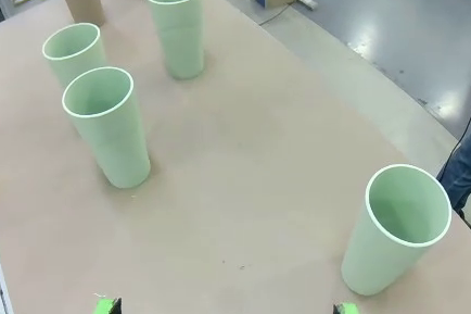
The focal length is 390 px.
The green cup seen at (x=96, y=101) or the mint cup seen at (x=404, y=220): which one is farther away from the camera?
the green cup
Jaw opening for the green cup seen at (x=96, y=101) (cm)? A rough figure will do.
7 cm
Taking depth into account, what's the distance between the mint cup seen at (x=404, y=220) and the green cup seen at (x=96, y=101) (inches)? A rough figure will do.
16 in
